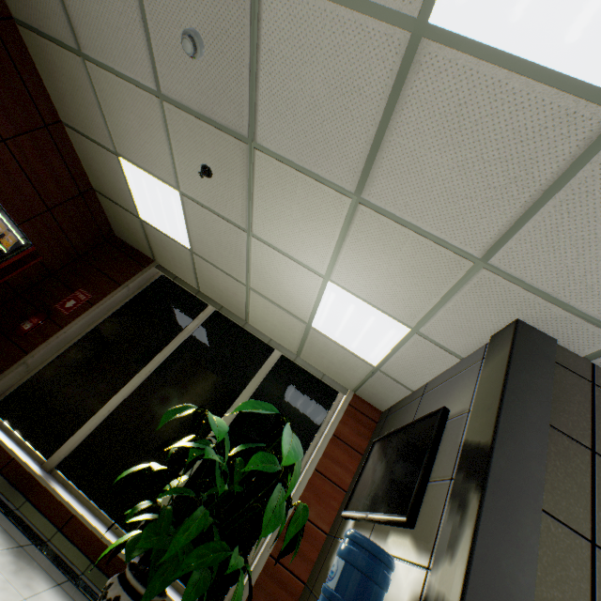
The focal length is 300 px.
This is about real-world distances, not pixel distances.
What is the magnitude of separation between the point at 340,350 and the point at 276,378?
51.0 inches

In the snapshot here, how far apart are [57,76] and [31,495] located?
461cm

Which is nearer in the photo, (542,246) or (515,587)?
(515,587)

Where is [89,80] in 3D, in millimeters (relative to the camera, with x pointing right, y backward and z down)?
(-2138, -3047, -2233)

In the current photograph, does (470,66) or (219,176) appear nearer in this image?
(470,66)

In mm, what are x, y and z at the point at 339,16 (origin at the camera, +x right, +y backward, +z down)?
(209, -1610, -1522)

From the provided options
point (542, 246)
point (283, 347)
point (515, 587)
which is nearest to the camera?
point (515, 587)

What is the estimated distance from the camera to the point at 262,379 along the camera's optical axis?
15.1 ft

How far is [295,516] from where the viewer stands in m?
3.07

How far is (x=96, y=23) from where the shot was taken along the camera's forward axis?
2510mm

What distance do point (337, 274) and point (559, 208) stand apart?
171 cm

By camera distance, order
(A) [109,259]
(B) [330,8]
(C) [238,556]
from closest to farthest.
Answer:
1. (B) [330,8]
2. (C) [238,556]
3. (A) [109,259]

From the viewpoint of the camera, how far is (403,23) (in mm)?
1502

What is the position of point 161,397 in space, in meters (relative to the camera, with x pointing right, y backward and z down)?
(-1.97, -4.25, 1.38)

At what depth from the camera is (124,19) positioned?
234 centimetres

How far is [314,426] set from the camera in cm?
436

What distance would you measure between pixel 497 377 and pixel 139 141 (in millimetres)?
3999

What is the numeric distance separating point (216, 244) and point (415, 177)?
2609 mm

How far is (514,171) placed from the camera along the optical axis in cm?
165

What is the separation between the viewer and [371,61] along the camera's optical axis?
167 cm

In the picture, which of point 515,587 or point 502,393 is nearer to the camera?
point 515,587

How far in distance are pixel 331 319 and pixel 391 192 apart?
1768 mm

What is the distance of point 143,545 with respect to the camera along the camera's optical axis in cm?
241
